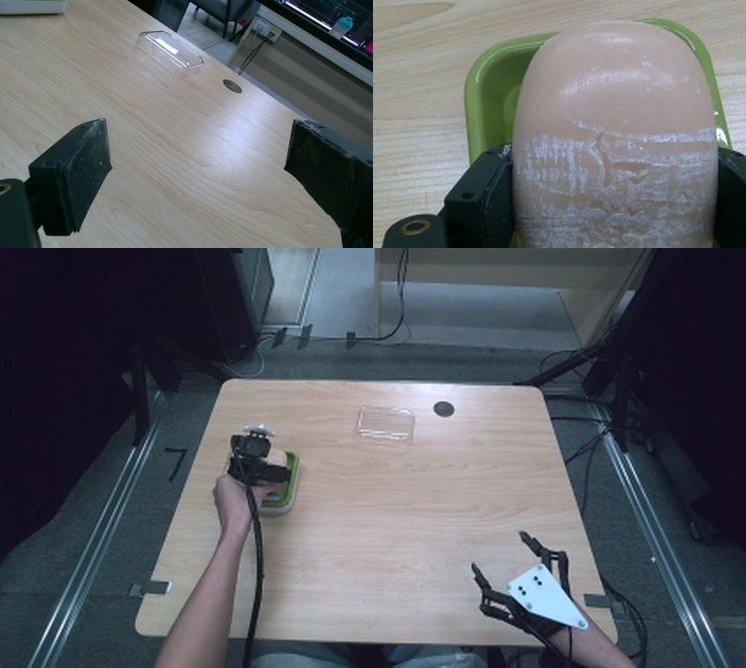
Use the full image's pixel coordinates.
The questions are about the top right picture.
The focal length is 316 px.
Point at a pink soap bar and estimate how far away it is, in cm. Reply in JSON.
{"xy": [616, 177], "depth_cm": 7.3}
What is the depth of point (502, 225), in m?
0.079
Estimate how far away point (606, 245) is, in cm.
7.5
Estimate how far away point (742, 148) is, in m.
0.144
